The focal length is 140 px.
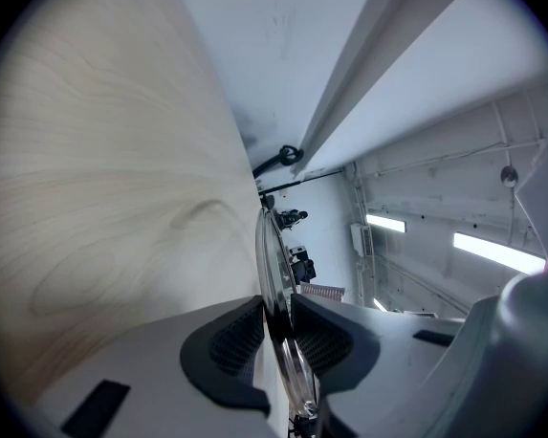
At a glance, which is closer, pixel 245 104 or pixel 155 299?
pixel 155 299

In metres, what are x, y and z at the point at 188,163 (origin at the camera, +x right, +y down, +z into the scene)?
(-0.097, -0.064, 0.146)

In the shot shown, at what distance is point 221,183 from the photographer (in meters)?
0.236

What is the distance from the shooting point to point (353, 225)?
13.402 ft

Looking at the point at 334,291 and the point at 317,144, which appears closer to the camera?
the point at 334,291

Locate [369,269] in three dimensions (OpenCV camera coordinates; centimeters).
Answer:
(301.7, 159.0, 390.2)

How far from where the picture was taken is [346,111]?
0.842 meters

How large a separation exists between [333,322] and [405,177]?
3.359m

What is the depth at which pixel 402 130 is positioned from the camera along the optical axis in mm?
1369

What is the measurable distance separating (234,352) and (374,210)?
4.311m

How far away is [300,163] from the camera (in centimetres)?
266.4

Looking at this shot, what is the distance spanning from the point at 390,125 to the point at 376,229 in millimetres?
3121

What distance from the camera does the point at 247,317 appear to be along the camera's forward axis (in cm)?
8.1

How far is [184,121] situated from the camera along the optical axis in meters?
0.147

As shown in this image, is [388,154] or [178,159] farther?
[388,154]

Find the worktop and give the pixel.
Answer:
(90, 171)

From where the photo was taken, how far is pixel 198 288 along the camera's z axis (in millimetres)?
107

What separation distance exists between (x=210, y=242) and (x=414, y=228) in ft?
11.921
